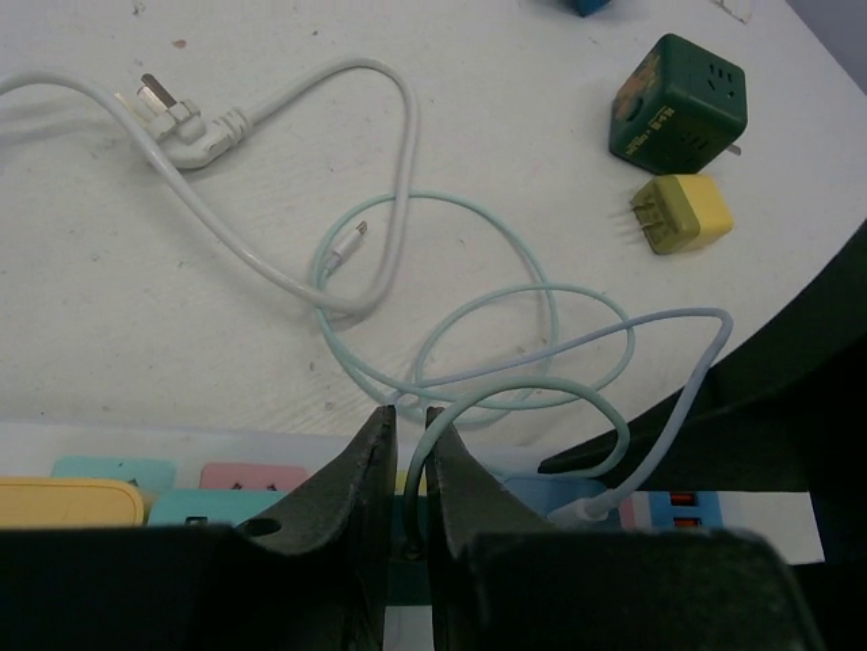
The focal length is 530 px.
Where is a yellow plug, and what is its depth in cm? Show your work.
Pixel: (682, 210)
Opposite edges: (642, 229), (720, 193)
Size in pixels = √((720 - 642)² + (229 - 193)²) = 86 px
Actual size ≈ 4.9 cm
Distance = focal length · actual size / size in pixels = 530 · 4.9 / 86 = 30.2 cm
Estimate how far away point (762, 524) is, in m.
0.268
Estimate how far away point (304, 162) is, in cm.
26.2
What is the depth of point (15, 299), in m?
0.199
